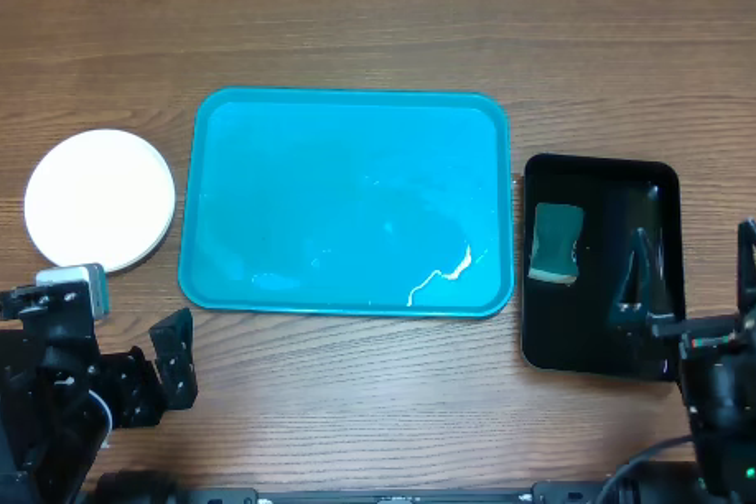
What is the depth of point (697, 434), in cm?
57.0
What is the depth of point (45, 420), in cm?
45.0
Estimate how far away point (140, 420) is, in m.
0.56
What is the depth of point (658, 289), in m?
0.57
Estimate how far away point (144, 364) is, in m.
0.54
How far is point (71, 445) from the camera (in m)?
0.49
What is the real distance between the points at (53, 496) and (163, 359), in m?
0.12
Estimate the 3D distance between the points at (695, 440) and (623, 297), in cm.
11.9
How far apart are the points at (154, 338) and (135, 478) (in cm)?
21.9
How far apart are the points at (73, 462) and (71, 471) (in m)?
0.006
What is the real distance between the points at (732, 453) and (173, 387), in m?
0.40
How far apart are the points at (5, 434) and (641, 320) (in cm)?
43.6
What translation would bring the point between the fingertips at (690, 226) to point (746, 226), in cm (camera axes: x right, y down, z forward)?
4.7, 0.0, 0.2
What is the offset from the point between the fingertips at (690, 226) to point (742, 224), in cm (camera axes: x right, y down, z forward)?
4.6, -0.1, 0.8
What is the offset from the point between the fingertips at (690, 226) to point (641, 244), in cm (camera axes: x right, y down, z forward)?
-4.8, 1.4, -2.0
